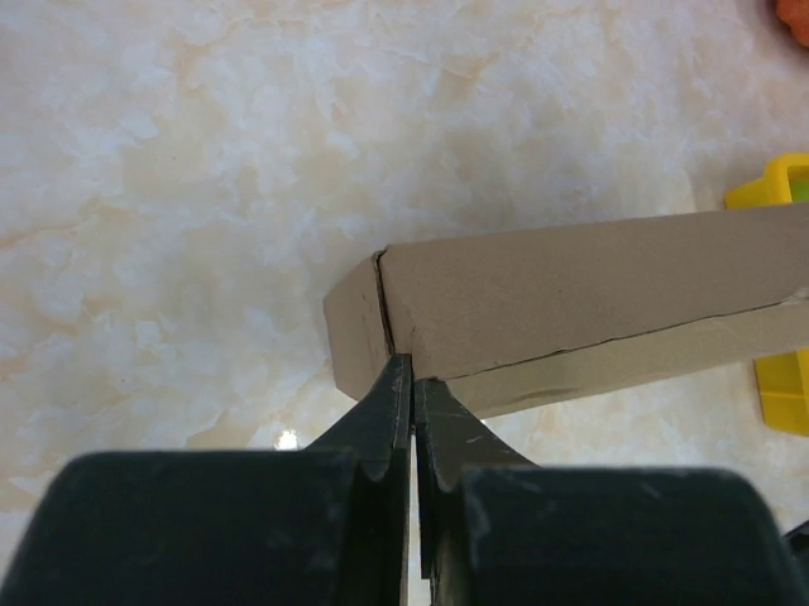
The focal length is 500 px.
| gripper lateral delta to the yellow tray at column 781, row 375 (centimeters; count right as positive) | 31.3 |
| sideways alignment to the cardboard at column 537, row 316 (centimeters; count right as positive) | 3.9 |
| depth to the cardboard (centimeters) | 15.5 |
